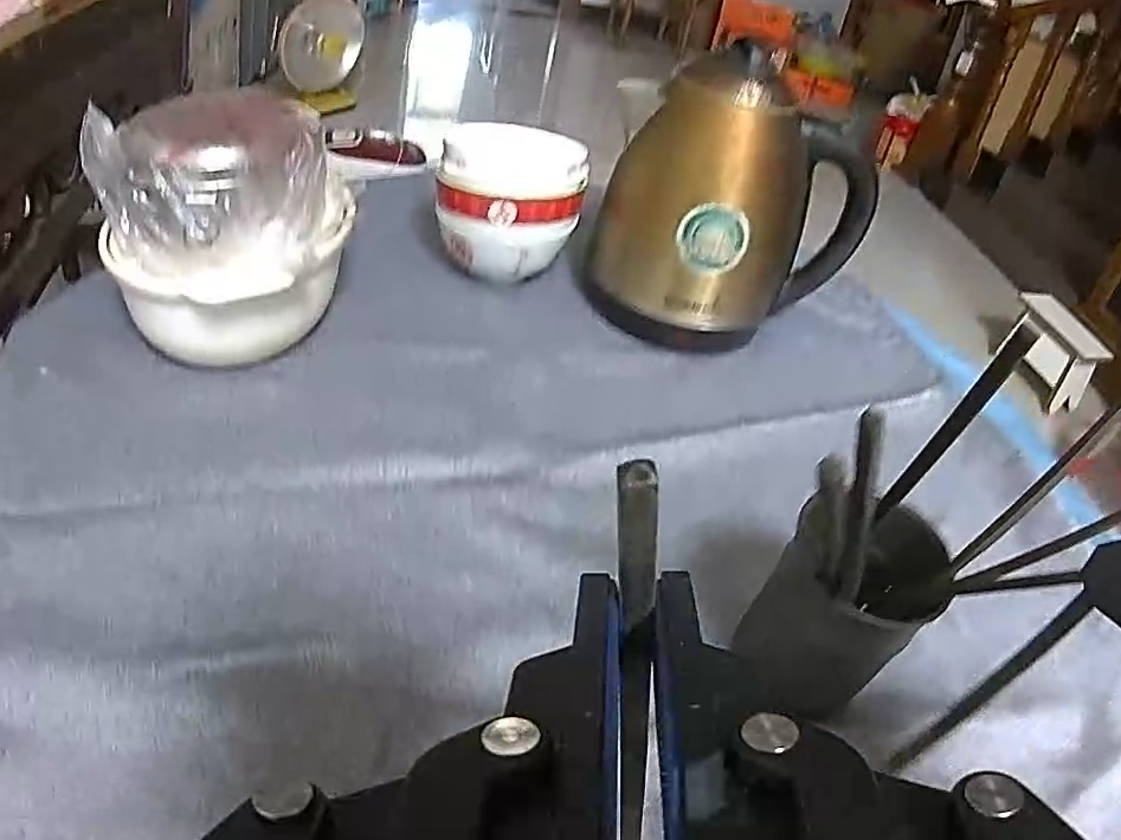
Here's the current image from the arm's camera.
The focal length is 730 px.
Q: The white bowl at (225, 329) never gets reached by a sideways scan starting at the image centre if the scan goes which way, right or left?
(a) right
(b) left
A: (a) right
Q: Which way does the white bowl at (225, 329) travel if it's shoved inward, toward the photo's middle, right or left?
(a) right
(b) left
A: (a) right
